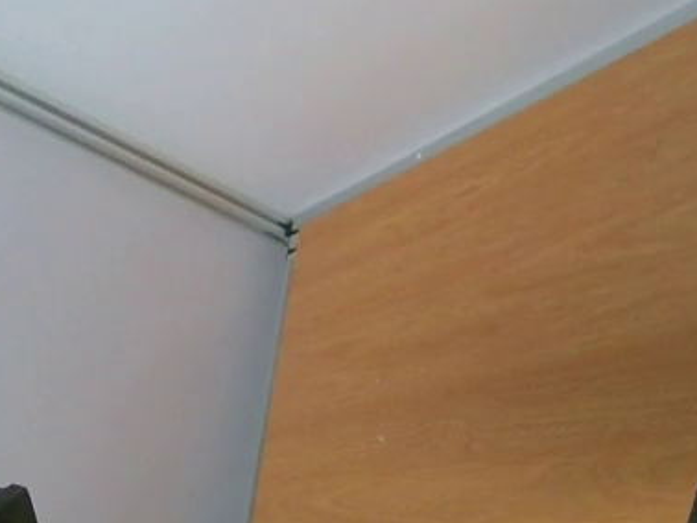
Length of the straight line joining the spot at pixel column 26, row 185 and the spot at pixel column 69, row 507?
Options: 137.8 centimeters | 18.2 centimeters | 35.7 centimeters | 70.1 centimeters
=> 35.7 centimeters
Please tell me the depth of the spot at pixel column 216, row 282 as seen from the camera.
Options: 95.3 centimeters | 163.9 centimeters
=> 95.3 centimeters
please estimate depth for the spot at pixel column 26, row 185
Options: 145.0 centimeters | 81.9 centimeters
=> 81.9 centimeters
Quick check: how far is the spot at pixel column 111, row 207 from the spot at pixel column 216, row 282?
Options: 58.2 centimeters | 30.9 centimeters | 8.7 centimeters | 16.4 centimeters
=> 16.4 centimeters
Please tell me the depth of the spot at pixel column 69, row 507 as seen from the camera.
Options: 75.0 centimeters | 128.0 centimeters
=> 75.0 centimeters
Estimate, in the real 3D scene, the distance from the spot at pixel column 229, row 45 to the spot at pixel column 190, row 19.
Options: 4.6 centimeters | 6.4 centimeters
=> 4.6 centimeters
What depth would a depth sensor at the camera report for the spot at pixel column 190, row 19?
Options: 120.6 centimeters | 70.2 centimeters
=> 70.2 centimeters
